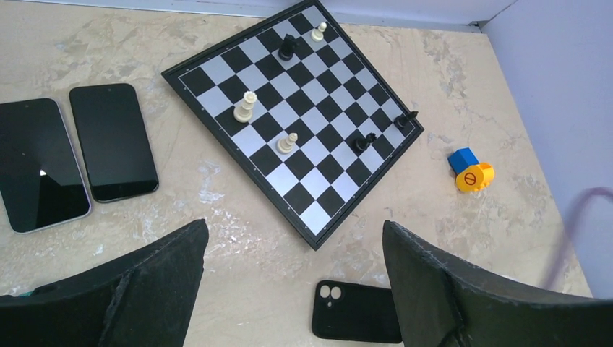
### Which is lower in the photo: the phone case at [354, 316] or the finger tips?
the phone case at [354, 316]

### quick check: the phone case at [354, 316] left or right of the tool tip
right

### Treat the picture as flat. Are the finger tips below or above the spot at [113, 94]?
below

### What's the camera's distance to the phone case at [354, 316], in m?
0.441

